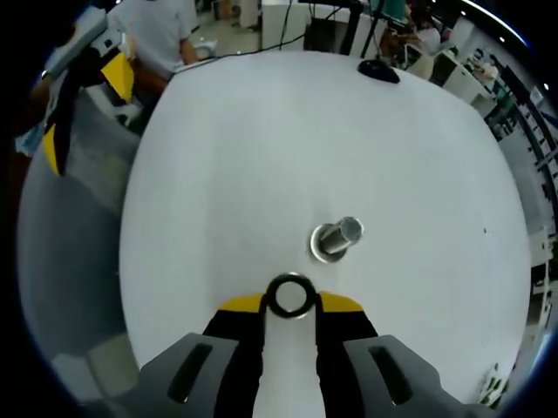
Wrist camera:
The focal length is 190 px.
When you look at this picture and think about how far things are from the camera, which would you say is nearer, the washer located at x=289, y=297 or pixel x=404, y=143? -> the washer located at x=289, y=297
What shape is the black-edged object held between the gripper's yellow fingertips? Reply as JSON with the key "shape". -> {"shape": "ring"}
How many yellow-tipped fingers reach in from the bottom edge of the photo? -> Two fingers
Could you estimate how far the large upright bolt located at x=336, y=238 is from the camera? -> 11.9 cm
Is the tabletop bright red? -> No, it's white.
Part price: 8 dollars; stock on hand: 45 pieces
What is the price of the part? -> The part's price is 8 dollars.
